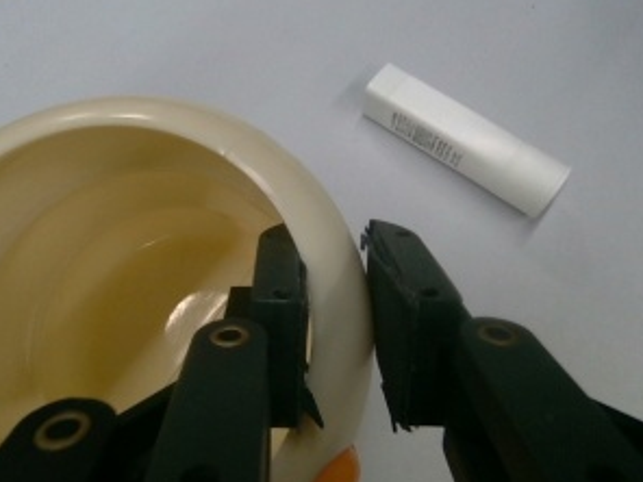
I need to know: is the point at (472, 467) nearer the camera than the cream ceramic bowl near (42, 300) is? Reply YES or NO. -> YES
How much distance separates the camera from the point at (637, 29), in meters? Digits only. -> 0.253
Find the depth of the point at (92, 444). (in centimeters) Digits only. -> 5.4
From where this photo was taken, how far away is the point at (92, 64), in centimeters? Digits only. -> 22.9
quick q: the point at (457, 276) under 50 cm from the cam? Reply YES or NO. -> YES
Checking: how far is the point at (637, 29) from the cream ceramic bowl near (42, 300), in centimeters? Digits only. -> 30.4
